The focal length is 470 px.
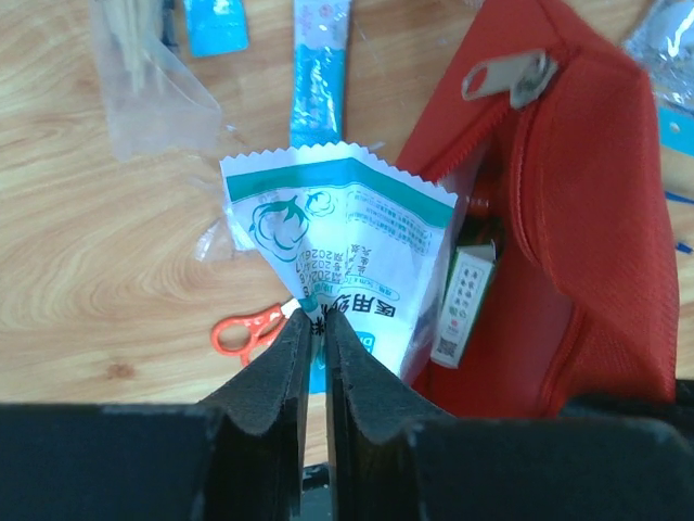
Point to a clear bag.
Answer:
[138,54]

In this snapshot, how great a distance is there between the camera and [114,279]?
0.246 meters

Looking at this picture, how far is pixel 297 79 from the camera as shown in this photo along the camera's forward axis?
20.9 centimetres

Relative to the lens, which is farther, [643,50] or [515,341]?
[643,50]

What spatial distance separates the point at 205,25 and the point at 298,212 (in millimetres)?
124

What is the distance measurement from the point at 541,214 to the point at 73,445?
0.355ft

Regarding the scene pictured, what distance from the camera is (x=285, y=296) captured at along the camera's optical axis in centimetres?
26.3

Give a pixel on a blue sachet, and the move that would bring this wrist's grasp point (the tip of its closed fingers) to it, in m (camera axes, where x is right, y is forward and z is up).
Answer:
[318,65], offset (-0.003, 0.057, 0.104)

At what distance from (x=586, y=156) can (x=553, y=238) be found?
20 mm

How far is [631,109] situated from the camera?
0.104 metres

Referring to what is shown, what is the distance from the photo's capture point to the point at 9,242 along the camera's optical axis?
229 mm

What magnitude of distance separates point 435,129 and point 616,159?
0.172 ft

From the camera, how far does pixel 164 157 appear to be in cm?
22.0

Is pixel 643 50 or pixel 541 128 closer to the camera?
pixel 541 128

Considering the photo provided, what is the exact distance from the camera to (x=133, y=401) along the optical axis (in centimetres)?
28.5

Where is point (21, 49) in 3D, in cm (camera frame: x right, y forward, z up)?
(-13.9, 19.2, 9.0)

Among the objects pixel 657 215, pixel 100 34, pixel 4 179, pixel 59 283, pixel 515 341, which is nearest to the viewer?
pixel 657 215

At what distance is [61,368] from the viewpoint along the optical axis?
0.877 ft

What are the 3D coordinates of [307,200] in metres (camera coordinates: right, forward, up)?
(-0.010, 0.118, 0.015)

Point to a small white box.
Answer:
[463, 295]
